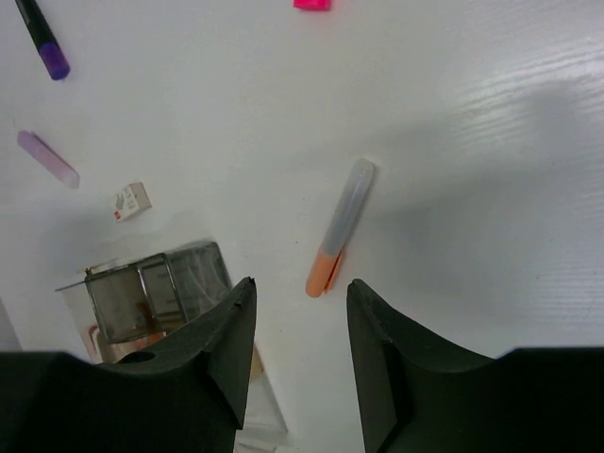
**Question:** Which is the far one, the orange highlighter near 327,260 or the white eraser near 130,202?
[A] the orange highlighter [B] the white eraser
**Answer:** B

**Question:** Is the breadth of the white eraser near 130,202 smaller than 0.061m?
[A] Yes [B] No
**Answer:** A

